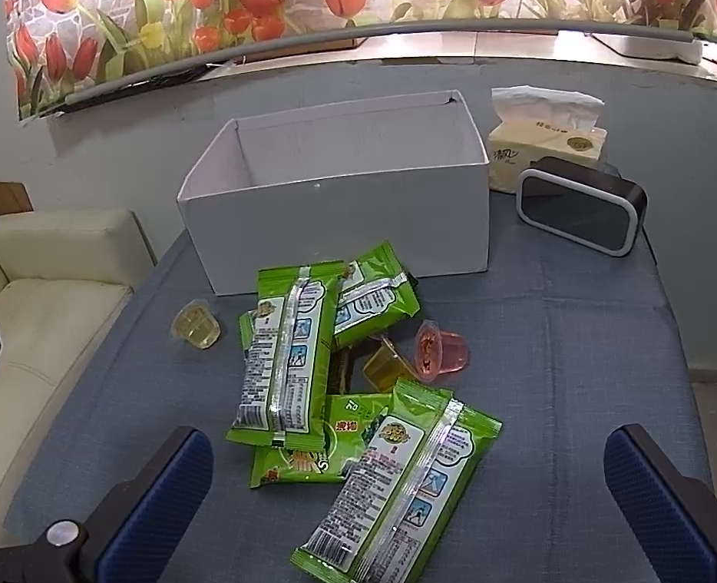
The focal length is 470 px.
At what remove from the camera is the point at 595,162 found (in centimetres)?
45.8

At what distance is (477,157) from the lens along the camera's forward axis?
1.407 feet

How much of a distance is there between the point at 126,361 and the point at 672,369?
1.676ft

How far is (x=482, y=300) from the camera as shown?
426mm

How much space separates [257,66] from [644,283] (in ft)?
2.25

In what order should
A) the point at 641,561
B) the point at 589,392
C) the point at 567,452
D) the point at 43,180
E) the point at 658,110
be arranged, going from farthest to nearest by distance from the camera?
the point at 43,180, the point at 658,110, the point at 589,392, the point at 567,452, the point at 641,561

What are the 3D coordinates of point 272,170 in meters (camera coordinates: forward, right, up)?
(0.607, -0.116, 0.159)

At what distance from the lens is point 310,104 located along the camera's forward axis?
73.5cm

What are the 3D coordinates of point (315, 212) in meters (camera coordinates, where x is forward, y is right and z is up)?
(0.415, -0.039, 0.070)

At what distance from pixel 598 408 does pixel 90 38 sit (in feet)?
3.06

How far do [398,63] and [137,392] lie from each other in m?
0.57

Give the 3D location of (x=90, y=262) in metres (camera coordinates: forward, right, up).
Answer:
(0.995, -0.641, 0.069)

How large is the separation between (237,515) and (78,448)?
0.600 feet

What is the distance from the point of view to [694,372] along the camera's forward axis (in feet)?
2.92

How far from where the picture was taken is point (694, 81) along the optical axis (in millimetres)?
528

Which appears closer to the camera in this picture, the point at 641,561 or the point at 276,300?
the point at 641,561

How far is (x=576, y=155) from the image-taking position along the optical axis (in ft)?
1.53

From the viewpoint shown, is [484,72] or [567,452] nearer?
[567,452]

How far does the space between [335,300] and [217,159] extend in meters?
0.26

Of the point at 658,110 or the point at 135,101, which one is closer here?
the point at 658,110

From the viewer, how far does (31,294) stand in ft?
3.41

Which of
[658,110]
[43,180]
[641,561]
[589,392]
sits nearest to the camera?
[641,561]

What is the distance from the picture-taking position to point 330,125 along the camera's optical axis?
1.841 feet
